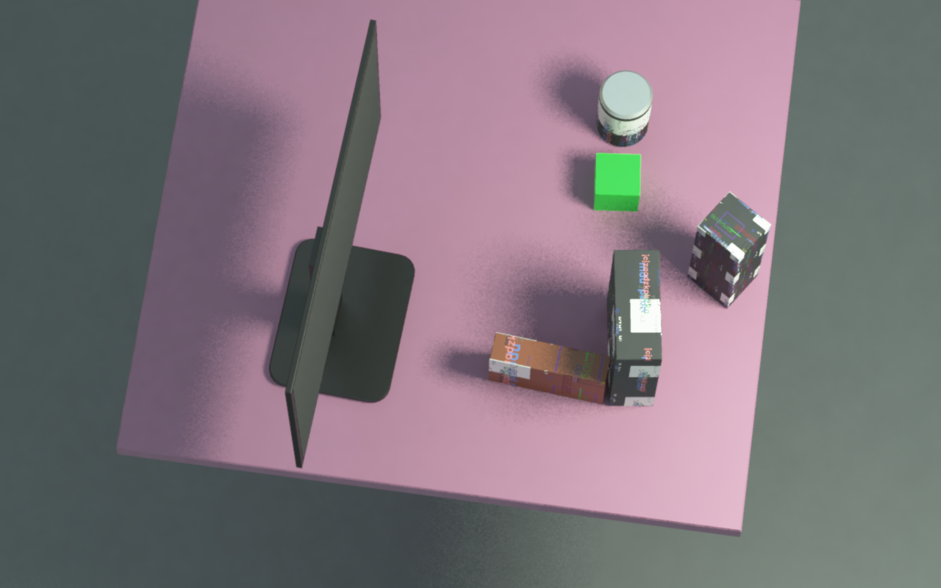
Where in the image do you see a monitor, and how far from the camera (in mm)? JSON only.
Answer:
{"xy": [342, 286], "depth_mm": 4324}

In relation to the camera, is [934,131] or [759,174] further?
[934,131]

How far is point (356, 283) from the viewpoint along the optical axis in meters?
4.46

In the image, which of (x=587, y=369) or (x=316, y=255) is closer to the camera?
(x=316, y=255)

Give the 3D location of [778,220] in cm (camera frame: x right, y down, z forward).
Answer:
(51.5, -12.2, 536.3)

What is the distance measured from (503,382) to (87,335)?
110.6cm

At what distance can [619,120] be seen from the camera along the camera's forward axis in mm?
4447

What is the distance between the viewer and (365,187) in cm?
437.1

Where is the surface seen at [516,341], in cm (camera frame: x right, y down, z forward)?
(6.2, 6.4, 434.2)

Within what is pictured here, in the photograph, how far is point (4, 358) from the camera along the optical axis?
5.27m

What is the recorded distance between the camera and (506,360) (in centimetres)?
433.3

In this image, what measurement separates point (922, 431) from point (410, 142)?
1165 mm

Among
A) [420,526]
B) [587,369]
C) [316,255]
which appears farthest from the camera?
[420,526]

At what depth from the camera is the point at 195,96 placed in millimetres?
4562

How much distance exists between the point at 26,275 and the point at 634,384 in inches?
54.90

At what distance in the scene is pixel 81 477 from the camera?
5.20m

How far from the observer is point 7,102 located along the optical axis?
17.805ft

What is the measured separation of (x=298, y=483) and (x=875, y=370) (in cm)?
96.5

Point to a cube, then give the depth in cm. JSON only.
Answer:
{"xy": [617, 182], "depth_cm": 445.5}
